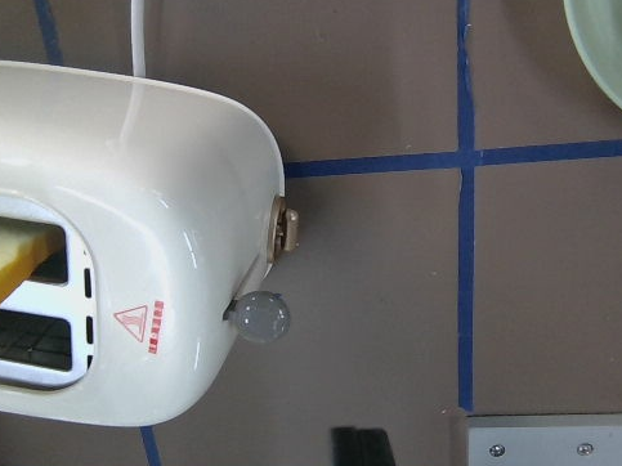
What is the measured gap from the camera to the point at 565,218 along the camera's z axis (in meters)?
0.365

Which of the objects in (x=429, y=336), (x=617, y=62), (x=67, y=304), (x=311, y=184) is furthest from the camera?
(x=429, y=336)

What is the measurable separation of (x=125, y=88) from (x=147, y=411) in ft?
0.576

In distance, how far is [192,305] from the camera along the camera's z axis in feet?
0.759

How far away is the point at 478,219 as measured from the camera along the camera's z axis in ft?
1.219

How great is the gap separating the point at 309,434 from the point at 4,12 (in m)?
0.345

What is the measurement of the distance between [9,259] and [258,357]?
225mm

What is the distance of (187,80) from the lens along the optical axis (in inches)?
14.24

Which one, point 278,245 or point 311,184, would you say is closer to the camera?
point 278,245

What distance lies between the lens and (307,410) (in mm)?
434

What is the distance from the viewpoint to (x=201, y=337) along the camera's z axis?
23.9 cm

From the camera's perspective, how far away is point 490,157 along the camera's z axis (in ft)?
1.174

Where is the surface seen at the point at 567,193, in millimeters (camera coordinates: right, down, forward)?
(154, -24, 360)

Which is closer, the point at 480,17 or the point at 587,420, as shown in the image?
the point at 480,17

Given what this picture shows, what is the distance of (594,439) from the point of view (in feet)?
1.346

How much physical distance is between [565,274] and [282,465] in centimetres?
25.0

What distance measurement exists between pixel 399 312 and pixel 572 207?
126mm

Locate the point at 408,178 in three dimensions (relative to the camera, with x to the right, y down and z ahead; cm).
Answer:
(6.0, -3.3, 36.8)

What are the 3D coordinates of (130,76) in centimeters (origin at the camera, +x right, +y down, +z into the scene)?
(-10.9, -9.4, 36.4)

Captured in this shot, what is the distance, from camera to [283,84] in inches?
14.04

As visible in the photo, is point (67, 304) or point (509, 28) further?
point (509, 28)

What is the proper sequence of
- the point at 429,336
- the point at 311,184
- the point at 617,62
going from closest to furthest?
1. the point at 617,62
2. the point at 311,184
3. the point at 429,336

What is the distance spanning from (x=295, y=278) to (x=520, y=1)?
0.212 meters
